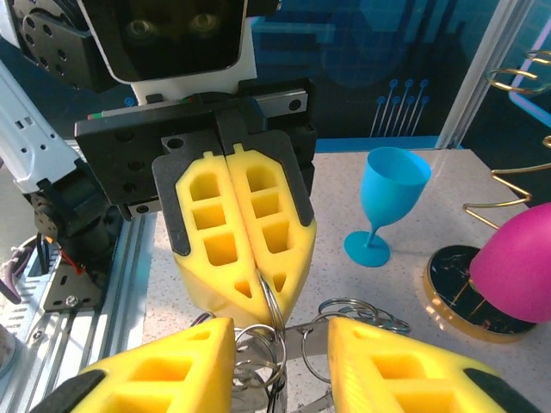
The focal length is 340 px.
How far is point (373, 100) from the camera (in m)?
0.760
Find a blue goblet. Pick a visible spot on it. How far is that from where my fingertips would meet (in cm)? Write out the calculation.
Where the fingertips would meet: at (281, 335), depth ≈ 9.3 cm
Blue goblet: at (383, 189), depth ≈ 42.1 cm
Ahead = object depth - fingertip depth = 42.1 - 9.3 = 32.8 cm
Right of the fingertips ≈ 13.2 cm
Down from the fingertips ≈ -6.0 cm
Total distance = √(ahead² + right² + down²) = √(32.8² + 13.2² + (-6.0)²) = 35.9 cm
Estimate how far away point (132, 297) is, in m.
0.458
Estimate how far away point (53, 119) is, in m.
0.665
